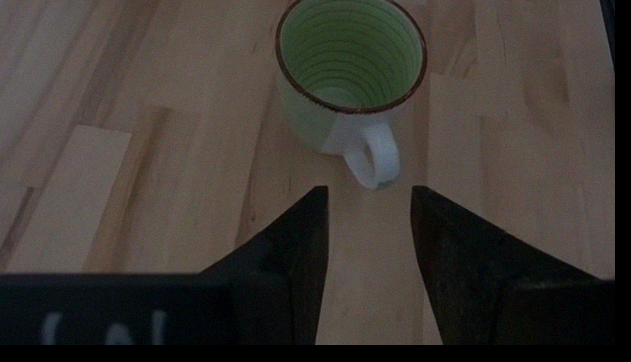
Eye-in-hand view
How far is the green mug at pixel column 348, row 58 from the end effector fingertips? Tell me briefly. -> Estimated at 6.9 inches.
